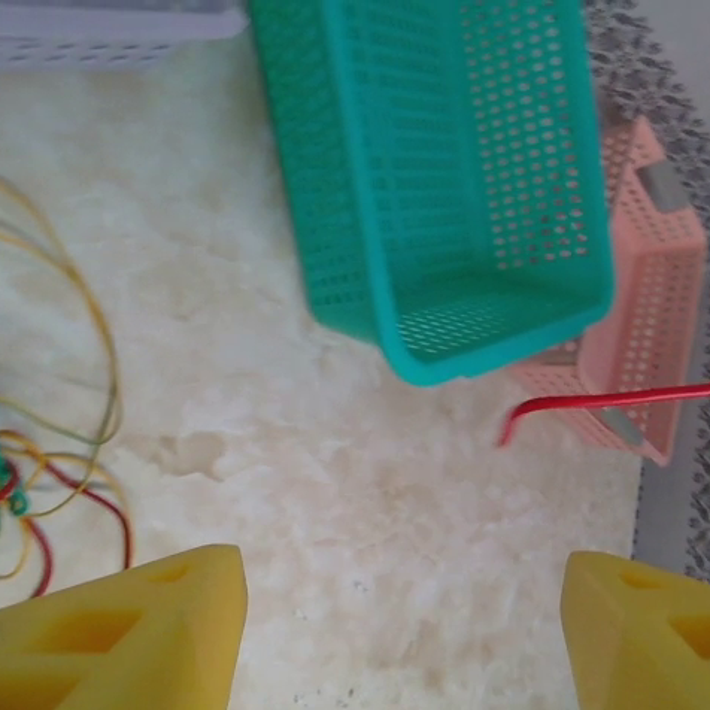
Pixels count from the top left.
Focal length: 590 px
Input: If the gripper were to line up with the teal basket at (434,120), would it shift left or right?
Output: Right.
